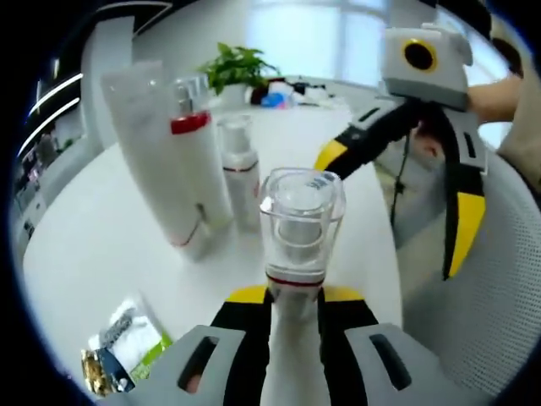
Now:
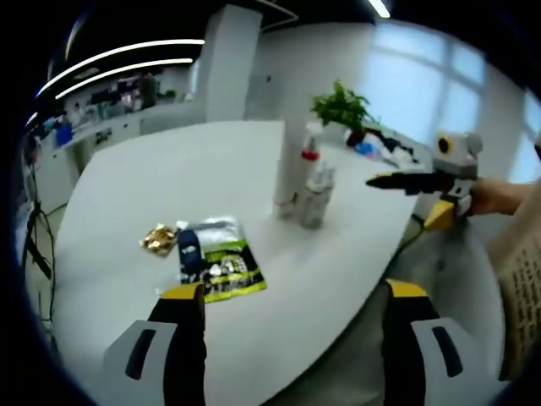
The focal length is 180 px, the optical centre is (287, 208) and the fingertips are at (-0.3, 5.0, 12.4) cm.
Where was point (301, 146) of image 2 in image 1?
[165, 117]
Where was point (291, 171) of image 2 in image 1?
[163, 177]
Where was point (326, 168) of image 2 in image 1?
[232, 129]
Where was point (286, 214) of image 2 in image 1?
[205, 244]
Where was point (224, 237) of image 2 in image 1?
[141, 342]
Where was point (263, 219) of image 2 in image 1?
[177, 275]
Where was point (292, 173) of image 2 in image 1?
[170, 179]
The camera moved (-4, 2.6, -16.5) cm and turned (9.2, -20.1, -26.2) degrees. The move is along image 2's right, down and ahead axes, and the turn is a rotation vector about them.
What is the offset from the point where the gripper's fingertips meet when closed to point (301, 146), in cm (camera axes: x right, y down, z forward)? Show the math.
In image 1: (165, 117)
Lens distortion: too large to triangulate
Estimated depth ~ 28.7 cm
Right of the camera ~ 2.3 cm
Down from the camera ~ -10.2 cm
From the fingertips = (right, down, depth) - fingertips = (2.3, -10.2, 28.7) - (-0.3, 5.0, 12.4) = (2.6, -15.2, 16.3) cm
Would the fingertips close on that exact spot? no
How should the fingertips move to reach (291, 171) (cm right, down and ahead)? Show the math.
In image 1: (163, 177)
Lens distortion: too large to triangulate
Estimated depth ~ 29.4 cm
Right of the camera = (x - centre x) * depth / focal length = (291 - 287) * 29.4 / 180 = 0.7 cm
Down from the camera = (y - centre y) * depth / focal length = (171 - 208) * 29.4 / 180 = -6.0 cm
From the fingertips = (right, down, depth) - fingertips = (0.7, -6.0, 29.4) - (-0.3, 5.0, 12.4) = (1.0, -11.0, 17.0) cm
Would the fingertips close on that exact spot? no
